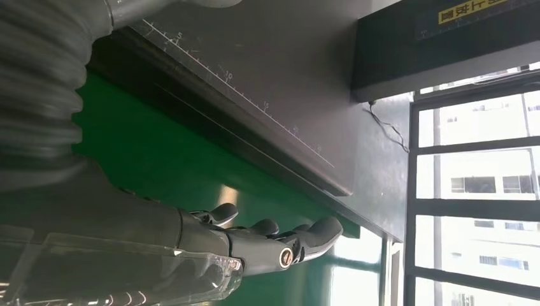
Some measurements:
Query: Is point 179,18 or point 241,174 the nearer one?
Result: point 179,18
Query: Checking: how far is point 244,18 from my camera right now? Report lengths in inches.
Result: 9.6 in
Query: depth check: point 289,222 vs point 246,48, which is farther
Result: point 289,222
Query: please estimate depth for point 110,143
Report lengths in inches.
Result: 9.0 in
